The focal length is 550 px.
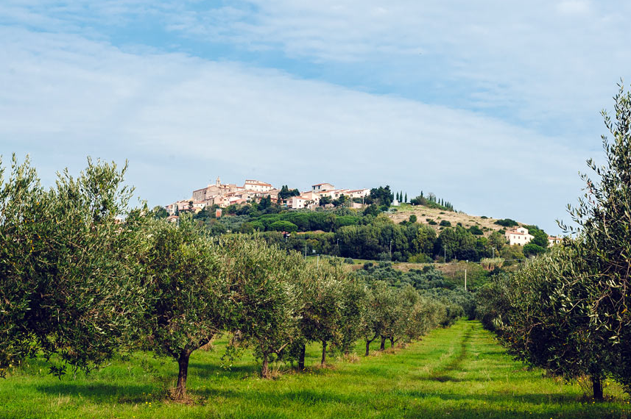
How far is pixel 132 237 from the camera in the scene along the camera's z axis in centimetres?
2100

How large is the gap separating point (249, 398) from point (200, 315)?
5.80m

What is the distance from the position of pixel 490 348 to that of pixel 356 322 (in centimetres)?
3150

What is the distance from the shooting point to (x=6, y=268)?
1739 centimetres

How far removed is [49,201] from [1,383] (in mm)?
17718

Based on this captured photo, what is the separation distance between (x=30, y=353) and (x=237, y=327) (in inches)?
527

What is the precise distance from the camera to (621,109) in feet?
58.2

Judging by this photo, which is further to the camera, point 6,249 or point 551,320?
point 551,320

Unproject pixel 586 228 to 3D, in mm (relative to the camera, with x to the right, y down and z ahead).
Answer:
(8650, 619, 17599)

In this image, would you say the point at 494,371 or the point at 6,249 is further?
the point at 494,371

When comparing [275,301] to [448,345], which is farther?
[448,345]

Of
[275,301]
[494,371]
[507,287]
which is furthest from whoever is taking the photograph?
[507,287]

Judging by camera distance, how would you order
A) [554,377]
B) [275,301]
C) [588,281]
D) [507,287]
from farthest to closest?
1. [507,287]
2. [554,377]
3. [275,301]
4. [588,281]

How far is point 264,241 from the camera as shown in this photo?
40.3 m

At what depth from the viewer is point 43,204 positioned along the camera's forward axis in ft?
61.0

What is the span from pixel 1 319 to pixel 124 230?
17.6 feet

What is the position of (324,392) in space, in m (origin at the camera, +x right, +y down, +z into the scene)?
(0.52, 10.89, 33.09)

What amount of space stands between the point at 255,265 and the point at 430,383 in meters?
17.9

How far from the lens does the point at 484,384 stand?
39.4 metres

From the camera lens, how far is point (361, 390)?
117 feet

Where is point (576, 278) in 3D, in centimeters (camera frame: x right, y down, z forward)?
(765, 201, 1618)

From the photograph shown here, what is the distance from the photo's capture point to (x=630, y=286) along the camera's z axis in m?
15.3

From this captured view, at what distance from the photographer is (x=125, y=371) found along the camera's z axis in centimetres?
3901
